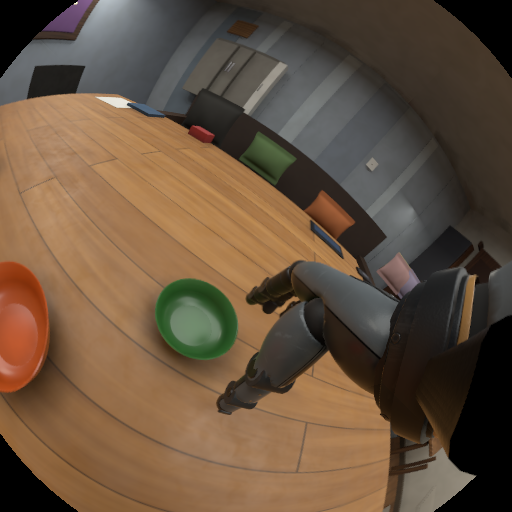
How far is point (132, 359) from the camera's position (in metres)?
0.154

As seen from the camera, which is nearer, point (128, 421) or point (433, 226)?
point (128, 421)

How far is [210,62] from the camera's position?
1.736m

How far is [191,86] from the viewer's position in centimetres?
201.1

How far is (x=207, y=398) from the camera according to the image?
0.173 meters

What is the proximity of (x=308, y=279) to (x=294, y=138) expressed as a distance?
2.996m

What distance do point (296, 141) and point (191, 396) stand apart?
3067mm

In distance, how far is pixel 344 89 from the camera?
1793 millimetres

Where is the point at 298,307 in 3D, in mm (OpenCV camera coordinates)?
(21, 25, 87)

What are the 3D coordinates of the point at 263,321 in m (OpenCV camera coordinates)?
(0.013, 0.112, 0.308)

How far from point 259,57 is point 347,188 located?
2.489 meters

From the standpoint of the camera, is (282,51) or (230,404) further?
(282,51)

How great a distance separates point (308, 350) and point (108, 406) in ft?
0.670

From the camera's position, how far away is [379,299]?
0.062 m

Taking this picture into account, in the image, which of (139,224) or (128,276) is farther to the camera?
(139,224)

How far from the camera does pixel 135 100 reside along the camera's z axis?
215.9 cm

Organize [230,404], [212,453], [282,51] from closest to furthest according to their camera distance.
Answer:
[230,404], [212,453], [282,51]

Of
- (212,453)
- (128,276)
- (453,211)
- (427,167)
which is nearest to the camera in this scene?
(212,453)

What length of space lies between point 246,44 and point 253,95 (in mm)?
1218

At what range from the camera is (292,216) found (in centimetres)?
76.4

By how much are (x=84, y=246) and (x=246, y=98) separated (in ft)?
9.558

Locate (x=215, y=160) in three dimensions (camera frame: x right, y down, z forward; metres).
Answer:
(-0.168, -0.396, 0.697)

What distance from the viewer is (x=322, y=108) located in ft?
6.792
